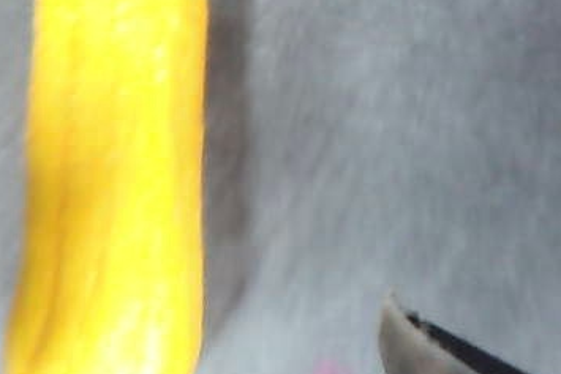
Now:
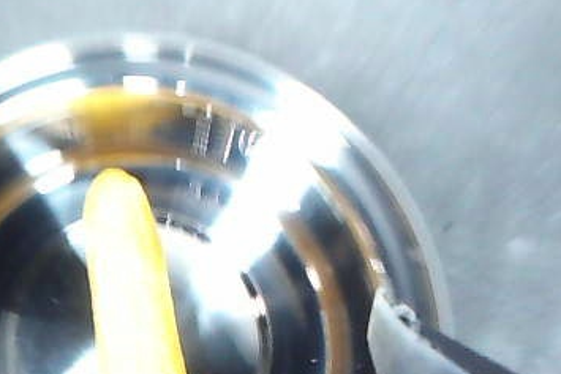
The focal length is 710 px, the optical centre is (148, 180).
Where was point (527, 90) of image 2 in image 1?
out of view
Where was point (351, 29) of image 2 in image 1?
out of view
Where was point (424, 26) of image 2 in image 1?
out of view
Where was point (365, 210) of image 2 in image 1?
out of view
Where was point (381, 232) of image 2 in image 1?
out of view
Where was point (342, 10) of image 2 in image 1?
out of view
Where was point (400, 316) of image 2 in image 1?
on the gripper
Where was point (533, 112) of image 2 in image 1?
out of view
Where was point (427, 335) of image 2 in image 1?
on the gripper
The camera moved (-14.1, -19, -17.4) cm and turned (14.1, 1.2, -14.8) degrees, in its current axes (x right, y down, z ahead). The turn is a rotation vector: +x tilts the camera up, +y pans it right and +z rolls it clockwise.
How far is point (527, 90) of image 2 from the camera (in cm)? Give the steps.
Same point in image 1: out of view, so can't triangulate
Depth: about 42.6 cm
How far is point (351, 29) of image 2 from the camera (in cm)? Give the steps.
Same point in image 1: out of view, so can't triangulate
Depth: about 44.0 cm
